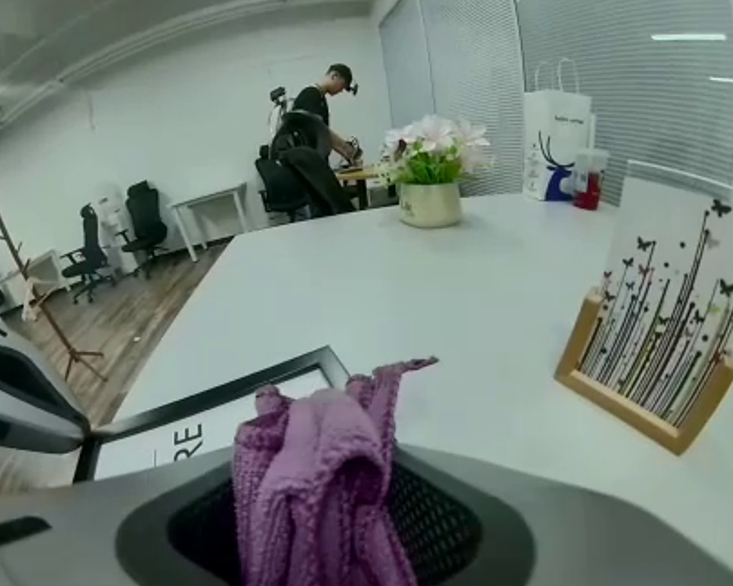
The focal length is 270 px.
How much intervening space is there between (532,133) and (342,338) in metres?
0.761

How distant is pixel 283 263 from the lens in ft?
1.374

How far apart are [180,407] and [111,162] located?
14.839 ft

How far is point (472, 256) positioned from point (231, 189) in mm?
3395

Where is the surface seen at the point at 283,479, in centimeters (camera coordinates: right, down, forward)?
(-1.9, 4.6, 5.7)

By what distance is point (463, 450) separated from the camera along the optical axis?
5.32 inches

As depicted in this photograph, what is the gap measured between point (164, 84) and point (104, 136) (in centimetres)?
110.6

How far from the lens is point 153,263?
128.40 inches

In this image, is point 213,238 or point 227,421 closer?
point 227,421

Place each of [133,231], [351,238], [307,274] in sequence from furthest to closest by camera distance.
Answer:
[133,231], [351,238], [307,274]

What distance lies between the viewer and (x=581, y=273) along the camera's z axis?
0.306 meters

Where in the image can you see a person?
[327, 127]

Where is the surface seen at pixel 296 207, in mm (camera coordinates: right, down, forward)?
(-837, -1061, 3256)

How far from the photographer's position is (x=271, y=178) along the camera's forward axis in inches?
123.03

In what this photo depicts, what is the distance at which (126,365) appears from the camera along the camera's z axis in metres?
1.379

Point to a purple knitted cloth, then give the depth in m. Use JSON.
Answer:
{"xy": [318, 494], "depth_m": 0.055}

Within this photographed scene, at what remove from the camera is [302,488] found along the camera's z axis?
5.5 centimetres

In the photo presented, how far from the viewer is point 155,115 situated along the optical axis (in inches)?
103.12

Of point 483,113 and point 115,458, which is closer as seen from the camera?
point 115,458
